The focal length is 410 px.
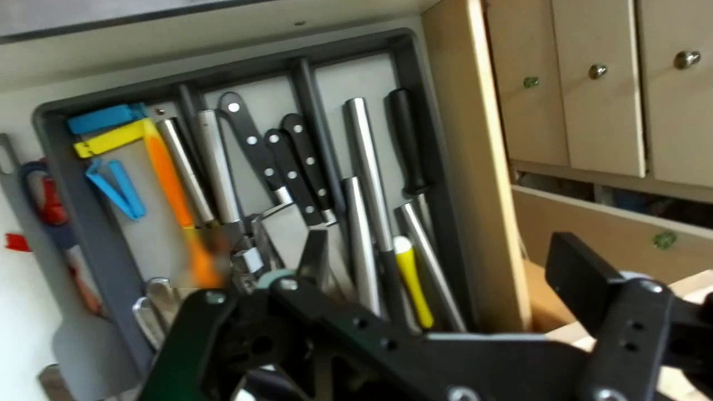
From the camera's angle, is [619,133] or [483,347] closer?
[483,347]

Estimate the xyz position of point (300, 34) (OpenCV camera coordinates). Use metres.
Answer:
(-0.055, -0.160, 0.390)

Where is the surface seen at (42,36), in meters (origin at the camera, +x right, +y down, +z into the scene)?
(-0.178, -0.093, 0.231)

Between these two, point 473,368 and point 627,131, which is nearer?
point 473,368

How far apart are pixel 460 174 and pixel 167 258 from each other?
0.307 metres

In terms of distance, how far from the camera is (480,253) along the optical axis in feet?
1.456

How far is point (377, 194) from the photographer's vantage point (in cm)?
41.2

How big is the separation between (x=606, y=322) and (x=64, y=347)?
1.492 ft

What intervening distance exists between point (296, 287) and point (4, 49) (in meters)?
0.252

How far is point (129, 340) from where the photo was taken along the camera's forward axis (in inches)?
14.61

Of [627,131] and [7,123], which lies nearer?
[7,123]

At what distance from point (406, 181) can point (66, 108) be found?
31.6 centimetres

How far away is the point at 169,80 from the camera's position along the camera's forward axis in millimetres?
340

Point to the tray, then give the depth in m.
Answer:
(93, 223), 0.354 m

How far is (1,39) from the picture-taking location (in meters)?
0.222

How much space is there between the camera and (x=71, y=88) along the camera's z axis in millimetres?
359

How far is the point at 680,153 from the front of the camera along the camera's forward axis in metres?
0.751

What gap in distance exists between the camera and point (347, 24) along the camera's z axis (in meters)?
0.388
